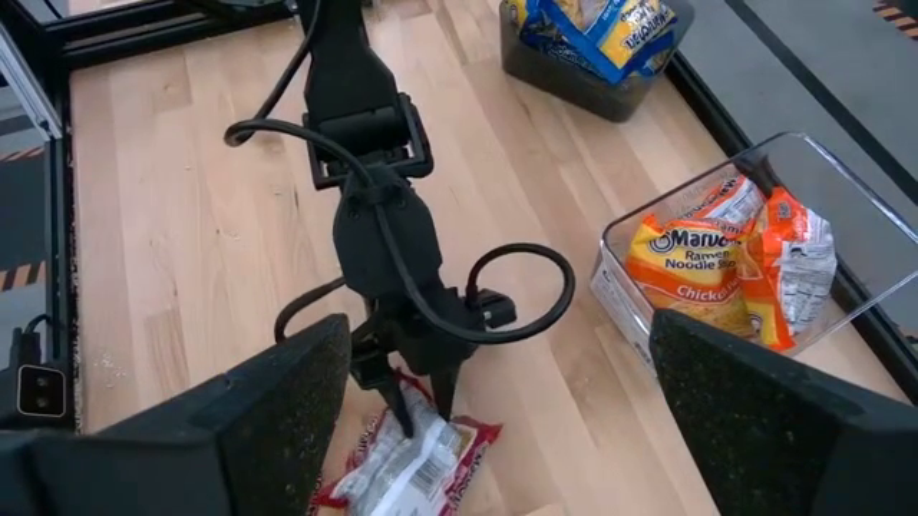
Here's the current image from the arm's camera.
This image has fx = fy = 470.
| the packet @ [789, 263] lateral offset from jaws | right 236 mm |
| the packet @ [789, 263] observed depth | 344 mm |
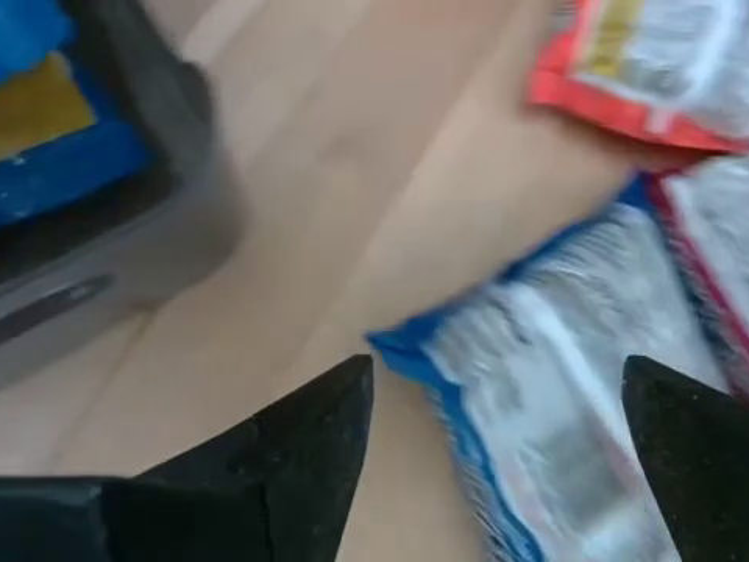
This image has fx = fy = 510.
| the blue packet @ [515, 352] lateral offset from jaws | right 11 mm |
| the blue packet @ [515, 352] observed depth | 159 mm |
